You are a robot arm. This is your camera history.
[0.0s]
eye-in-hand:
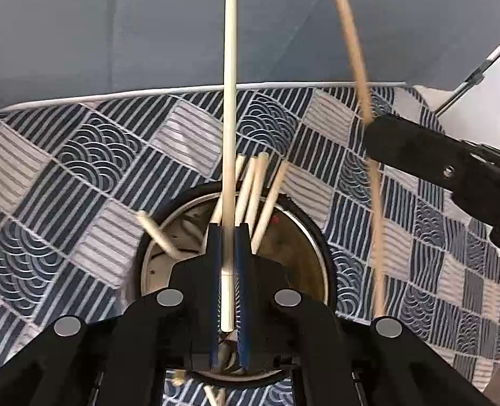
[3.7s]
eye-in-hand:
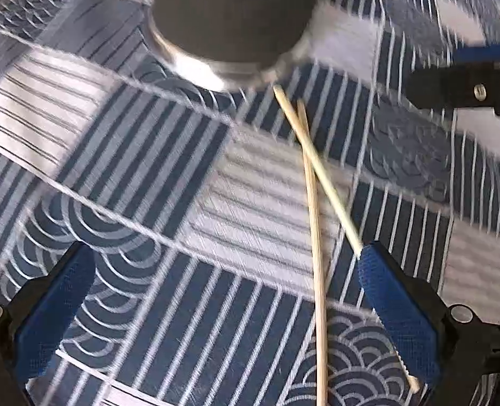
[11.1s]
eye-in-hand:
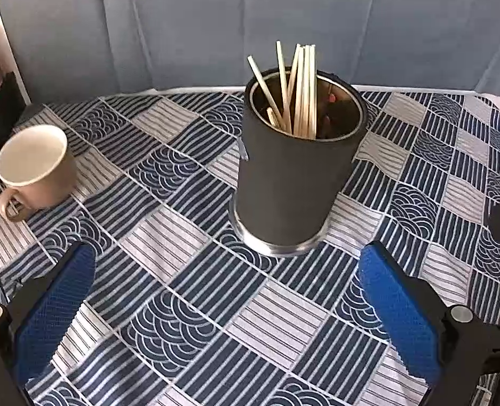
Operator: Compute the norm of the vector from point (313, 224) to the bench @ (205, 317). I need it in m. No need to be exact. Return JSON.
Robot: {"value_m": 0.14}
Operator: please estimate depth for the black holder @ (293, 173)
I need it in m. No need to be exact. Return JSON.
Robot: {"value_m": 0.26}
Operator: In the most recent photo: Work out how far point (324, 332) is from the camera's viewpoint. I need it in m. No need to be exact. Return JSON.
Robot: {"value_m": 0.30}
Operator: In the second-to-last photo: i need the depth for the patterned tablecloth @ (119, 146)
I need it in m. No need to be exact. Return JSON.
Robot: {"value_m": 0.16}
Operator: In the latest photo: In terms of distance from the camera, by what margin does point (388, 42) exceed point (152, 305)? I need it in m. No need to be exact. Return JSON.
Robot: {"value_m": 0.16}
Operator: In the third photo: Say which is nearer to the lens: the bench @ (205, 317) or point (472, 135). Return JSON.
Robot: {"value": "bench @ (205, 317)"}
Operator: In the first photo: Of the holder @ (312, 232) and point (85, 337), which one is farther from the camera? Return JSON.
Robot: {"value": "holder @ (312, 232)"}
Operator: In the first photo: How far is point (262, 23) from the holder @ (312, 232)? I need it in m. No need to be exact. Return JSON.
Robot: {"value_m": 0.23}
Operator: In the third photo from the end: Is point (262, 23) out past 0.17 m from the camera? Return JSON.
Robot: {"value": true}
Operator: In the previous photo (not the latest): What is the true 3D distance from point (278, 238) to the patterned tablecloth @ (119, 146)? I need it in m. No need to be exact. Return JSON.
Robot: {"value_m": 0.09}
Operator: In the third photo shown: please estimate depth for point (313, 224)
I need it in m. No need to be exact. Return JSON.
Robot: {"value_m": 0.33}
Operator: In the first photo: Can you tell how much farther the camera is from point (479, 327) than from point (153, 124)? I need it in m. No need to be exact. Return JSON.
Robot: {"value_m": 0.09}
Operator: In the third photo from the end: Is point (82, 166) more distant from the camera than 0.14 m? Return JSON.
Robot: {"value": true}
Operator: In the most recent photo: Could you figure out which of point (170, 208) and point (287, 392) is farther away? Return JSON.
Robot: {"value": "point (170, 208)"}
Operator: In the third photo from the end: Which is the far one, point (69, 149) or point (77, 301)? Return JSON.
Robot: {"value": "point (69, 149)"}
